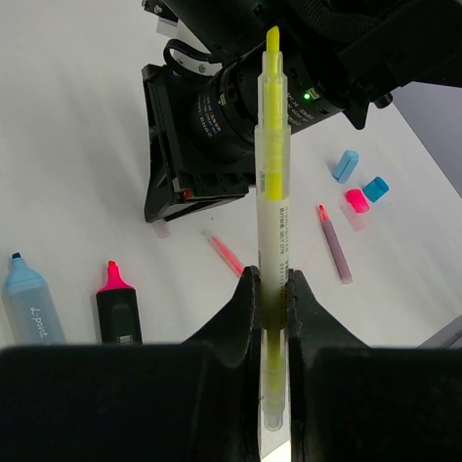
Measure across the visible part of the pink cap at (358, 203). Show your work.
Actual size ≈ 3.7 cm
Endpoints: (350, 190), (364, 213)
Apparent size = sqrt((364 - 350)^2 + (213 - 190)^2) = 27 px
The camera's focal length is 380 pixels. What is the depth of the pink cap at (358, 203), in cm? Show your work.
Depth = focal length * actual size / apparent size = 380 * 3.7 / 27 = 52.1 cm
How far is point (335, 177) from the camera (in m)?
0.54
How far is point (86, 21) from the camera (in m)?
0.43
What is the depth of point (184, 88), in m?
0.26
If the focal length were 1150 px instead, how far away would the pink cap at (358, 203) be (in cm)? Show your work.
Depth = focal length * actual size / apparent size = 1150 * 3.7 / 27 = 157.6 cm
